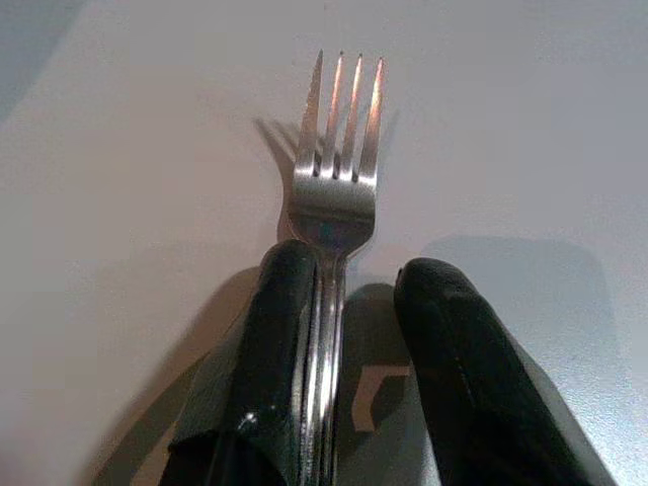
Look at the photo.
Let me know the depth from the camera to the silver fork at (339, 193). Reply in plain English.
I'd estimate 11.6 centimetres.

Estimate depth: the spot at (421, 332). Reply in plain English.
Maybe 7.9 centimetres.

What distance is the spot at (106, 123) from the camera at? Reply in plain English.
It's 12.6 centimetres away.

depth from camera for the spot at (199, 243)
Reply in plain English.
Estimated at 11.2 centimetres.

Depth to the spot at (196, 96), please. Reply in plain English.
13.1 centimetres or so.

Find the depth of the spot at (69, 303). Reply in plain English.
About 10.1 centimetres from the camera.

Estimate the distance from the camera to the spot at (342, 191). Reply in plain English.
Somewhere near 11.6 centimetres.

